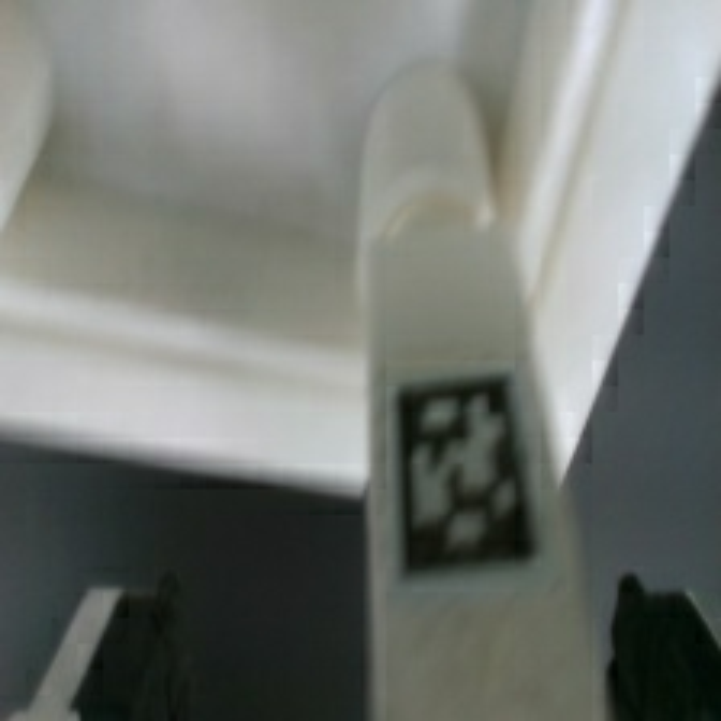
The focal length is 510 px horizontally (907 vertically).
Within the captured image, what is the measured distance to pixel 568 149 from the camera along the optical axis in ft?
0.34

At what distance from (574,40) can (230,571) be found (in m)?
0.19

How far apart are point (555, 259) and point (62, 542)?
0.697ft

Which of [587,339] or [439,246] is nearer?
[439,246]

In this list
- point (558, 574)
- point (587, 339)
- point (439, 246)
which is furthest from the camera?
point (587, 339)

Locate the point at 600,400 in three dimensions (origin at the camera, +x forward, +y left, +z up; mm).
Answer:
(176, -81, -9)

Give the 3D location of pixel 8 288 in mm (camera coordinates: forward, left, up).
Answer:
(131, 92, 10)

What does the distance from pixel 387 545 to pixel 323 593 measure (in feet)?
0.53

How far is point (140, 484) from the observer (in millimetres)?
204

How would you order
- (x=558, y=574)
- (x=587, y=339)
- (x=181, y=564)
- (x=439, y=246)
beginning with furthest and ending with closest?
1. (x=181, y=564)
2. (x=587, y=339)
3. (x=439, y=246)
4. (x=558, y=574)

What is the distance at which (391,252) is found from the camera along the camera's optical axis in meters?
0.10

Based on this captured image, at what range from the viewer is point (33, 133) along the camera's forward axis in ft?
0.42

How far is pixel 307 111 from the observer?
136mm

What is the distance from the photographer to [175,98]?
136 mm

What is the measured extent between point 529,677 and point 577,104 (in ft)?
0.21

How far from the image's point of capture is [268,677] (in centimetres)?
26.5

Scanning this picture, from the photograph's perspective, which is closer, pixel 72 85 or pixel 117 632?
pixel 117 632

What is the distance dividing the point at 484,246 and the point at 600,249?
32 mm

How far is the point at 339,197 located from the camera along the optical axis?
5.73 inches

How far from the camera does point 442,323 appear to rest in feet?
0.30

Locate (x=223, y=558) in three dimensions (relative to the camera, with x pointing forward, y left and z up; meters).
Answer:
(0.223, 0.062, -0.050)

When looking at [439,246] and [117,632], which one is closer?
[117,632]

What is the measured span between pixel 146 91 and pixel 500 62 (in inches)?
3.63
